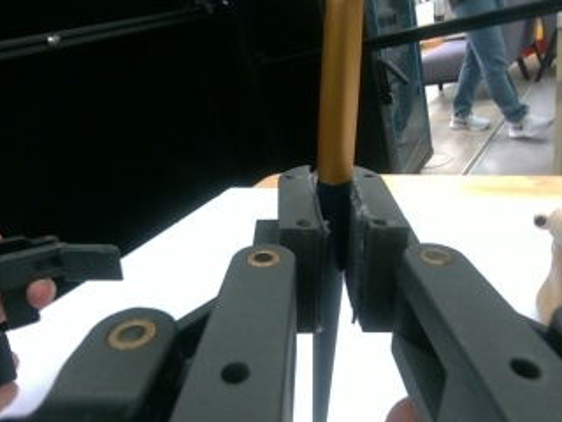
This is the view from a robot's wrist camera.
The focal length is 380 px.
Quick one: depth of the pen near x=338, y=97?

Approximately 9.0 centimeters

Let me know the depth of the spot at x=113, y=90.

Approximately 118.6 centimeters

What's the straight distance from the spot at x=151, y=123 over to the pen near x=338, y=97?

Approximately 131.5 centimeters

